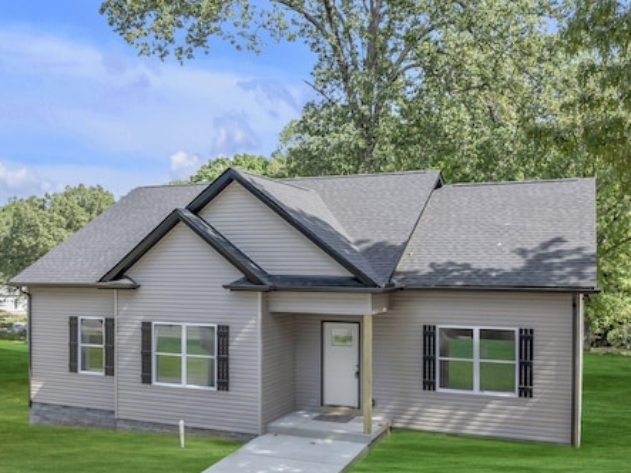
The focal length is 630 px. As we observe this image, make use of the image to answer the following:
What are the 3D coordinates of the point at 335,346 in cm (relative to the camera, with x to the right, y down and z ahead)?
(50, 275, 1549)

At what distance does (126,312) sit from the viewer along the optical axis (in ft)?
51.4

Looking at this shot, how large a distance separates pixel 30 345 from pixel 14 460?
5465 mm

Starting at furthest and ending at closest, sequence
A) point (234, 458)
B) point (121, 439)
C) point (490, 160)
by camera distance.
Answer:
point (490, 160)
point (121, 439)
point (234, 458)

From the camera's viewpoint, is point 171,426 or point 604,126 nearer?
point 604,126

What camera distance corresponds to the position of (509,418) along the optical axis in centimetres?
1385

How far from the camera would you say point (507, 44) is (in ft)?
79.7

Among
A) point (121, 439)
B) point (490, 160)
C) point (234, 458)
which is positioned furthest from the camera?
point (490, 160)

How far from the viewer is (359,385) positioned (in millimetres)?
15204

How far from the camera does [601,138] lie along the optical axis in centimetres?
1226

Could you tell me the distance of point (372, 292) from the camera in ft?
43.7

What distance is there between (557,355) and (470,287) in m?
2.37

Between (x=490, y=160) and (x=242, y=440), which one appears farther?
(x=490, y=160)

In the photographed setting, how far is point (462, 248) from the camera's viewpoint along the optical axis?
15325 millimetres

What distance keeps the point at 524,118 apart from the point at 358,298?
37.5 ft

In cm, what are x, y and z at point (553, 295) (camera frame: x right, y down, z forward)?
(515, 128, 1345)

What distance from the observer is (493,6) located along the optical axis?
24.0 metres

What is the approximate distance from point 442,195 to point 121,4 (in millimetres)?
17129

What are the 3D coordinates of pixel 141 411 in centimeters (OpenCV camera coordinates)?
(-433, 435, 1550)

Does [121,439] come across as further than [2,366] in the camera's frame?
No

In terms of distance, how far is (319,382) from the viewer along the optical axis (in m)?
15.5

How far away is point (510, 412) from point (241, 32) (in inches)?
836

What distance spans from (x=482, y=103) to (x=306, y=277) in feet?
47.7
